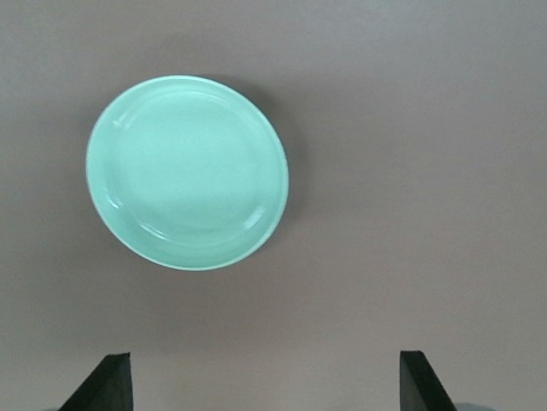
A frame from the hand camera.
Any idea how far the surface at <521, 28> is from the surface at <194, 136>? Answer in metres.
0.329 m
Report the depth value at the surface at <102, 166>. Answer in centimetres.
46.4 cm
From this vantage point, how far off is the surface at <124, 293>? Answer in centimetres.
52.9 cm
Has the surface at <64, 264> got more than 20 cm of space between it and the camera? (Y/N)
Y
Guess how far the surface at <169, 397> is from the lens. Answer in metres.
0.573 m
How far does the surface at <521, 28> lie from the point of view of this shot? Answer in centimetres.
40.7 cm
